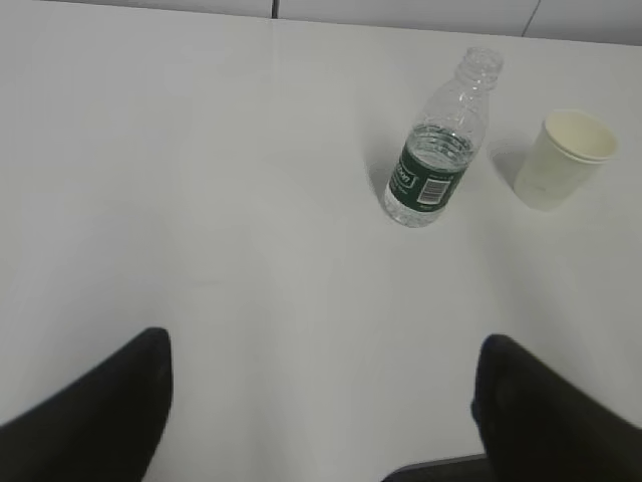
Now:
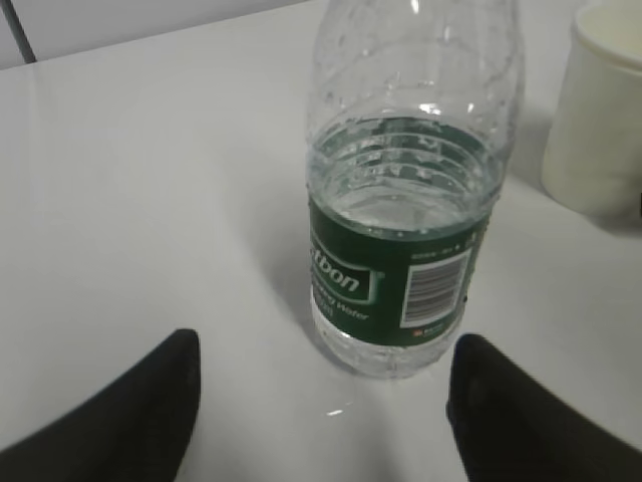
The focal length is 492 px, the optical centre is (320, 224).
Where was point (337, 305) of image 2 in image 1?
[398, 186]
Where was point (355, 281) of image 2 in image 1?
[408, 178]
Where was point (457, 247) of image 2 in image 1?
[445, 178]
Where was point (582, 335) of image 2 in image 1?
[487, 242]
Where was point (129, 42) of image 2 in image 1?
[330, 23]
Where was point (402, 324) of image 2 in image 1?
[418, 200]
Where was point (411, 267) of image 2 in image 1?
[428, 179]
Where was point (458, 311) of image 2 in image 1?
[440, 207]
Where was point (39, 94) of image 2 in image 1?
[278, 41]
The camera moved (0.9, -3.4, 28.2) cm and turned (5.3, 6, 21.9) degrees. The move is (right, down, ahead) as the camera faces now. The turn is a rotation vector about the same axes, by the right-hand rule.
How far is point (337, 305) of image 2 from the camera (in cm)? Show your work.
In image 1: (398, 186)
Lens distortion: small
With the camera's turn undone = (398, 186) rotated by (-5.3, -6, -21.9) degrees = (336, 214)
Parallax in y = 214 - 305 = -91 px
Pixels from centre = 214 - 224 = -10 px
Depth = (focal length × move down - pixels from centre × move ahead) / parallax = (492 × (-3.4) - (-10) × 28.2) / (-91) = (-1672.8 - (-282)) / (-91) = -1390.8 / (-91) = 15.3 cm
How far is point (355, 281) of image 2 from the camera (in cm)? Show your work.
In image 1: (408, 178)
Lens distortion: small
With the camera's turn undone = (408, 178) rotated by (-5.3, -6, -21.9) degrees = (342, 204)
Parallax in y = 204 - 281 = -77 px
Pixels from centre = 204 - 224 = -20 px
Depth = (focal length × move down - pixels from centre × move ahead) / parallax = (492 × (-3.4) - (-20) × 28.2) / (-77) = (-1672.8 - (-564)) / (-77) = -1108.8 / (-77) = 14.4 cm
